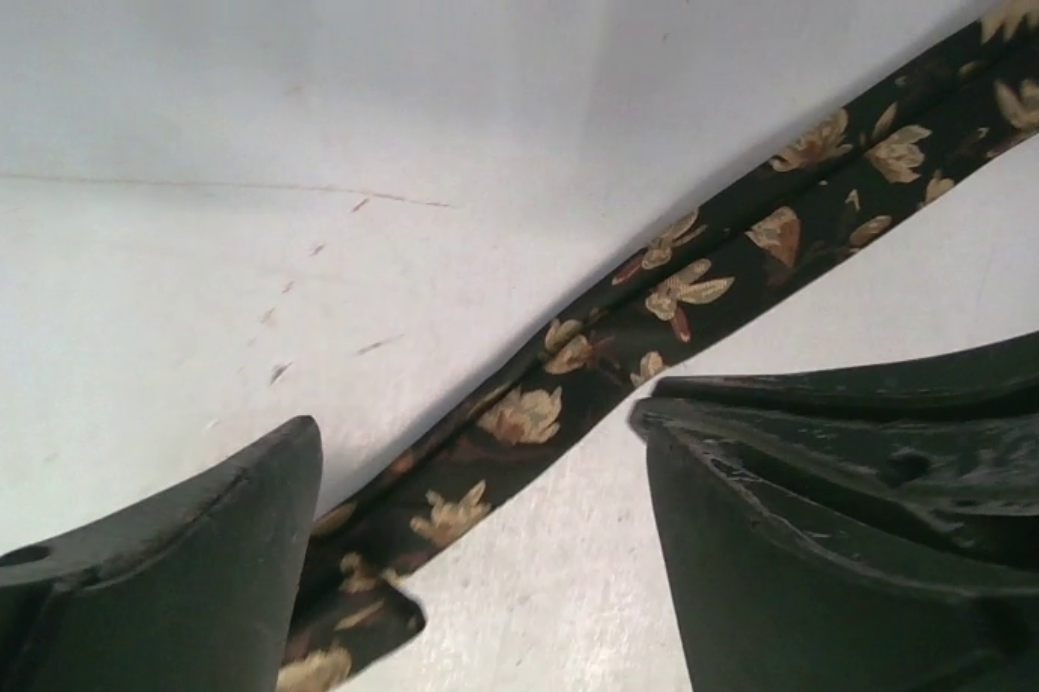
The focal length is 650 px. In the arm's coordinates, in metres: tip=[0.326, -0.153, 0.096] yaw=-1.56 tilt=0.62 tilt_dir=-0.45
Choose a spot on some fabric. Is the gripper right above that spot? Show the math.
Fabric: pixel (1027, 63)
Going straight down, the gripper lands at: (409, 339)
Gap right in the picture ≈ 0.248 m
Gap up in the picture ≈ 0.095 m
Picture right, in the arm's axes = (cos(yaw), sin(yaw)) = (cos(-1.56), sin(-1.56)) = (0.011, -1.000)
Picture up, in the arm's axes = (-sin(yaw), cos(yaw)) = (1.000, 0.011)
Move = gap right * picture right + gap up * picture up = 0.248 * (0.011, -1.000) + 0.095 * (1.000, 0.011) = (0.098, -0.247) m
Target = tip + move = (0.326, -0.153) + (0.098, -0.247) = (0.424, -0.400) m
Length of the move = sqrt(0.098^2 + (-0.247)^2) = 0.266 m
Lined up (within 0.02 m)? 0.266 >= 0.02, so no
